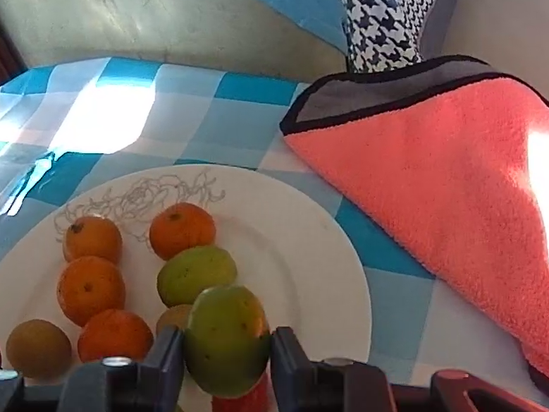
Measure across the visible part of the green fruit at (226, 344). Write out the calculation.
Actual size ~ 3.1 cm
Edge pixels: (226, 286), (226, 396)
Size in the image = 396 - 286 = 110 px
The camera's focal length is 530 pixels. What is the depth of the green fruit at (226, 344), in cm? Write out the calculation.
Distance = focal length * actual size / size in the image = 530 * 3.1 / 110 = 14.9 cm
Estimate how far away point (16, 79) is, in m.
0.45
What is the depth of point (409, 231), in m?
0.24
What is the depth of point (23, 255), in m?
0.28
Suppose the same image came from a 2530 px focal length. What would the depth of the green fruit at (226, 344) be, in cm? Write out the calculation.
Distance = focal length * actual size / size in the image = 2530 * 3.1 / 110 = 71.3 cm
